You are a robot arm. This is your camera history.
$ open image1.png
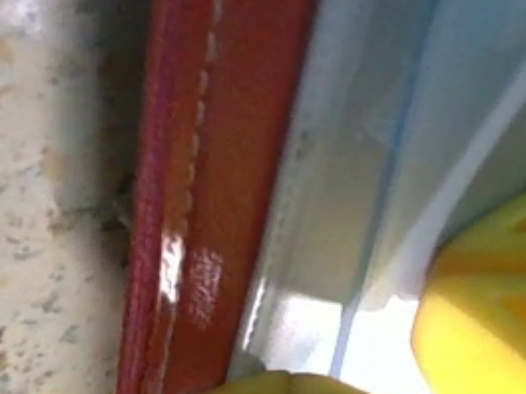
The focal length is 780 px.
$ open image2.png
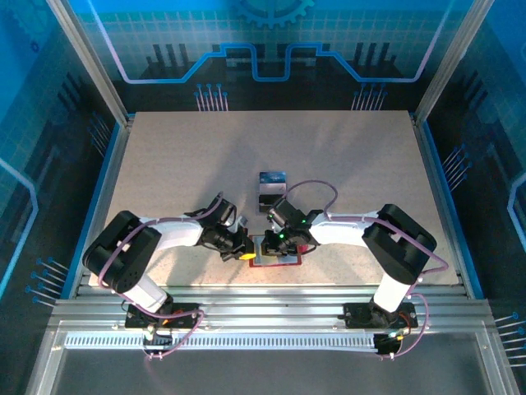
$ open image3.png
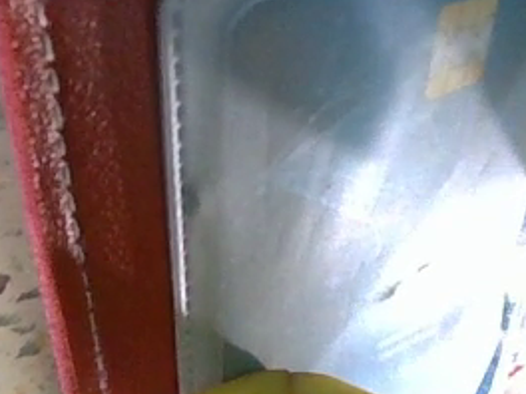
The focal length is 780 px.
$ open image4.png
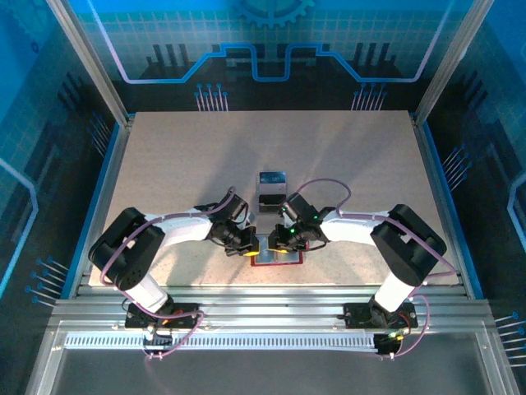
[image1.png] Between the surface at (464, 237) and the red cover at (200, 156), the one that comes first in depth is the red cover at (200, 156).
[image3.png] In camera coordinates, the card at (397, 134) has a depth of 8.6cm.
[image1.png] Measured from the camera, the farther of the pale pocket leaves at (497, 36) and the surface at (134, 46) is the pale pocket leaves at (497, 36).
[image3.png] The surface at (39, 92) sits 6.1cm from the camera.
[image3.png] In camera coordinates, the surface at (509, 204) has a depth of 11.0cm.
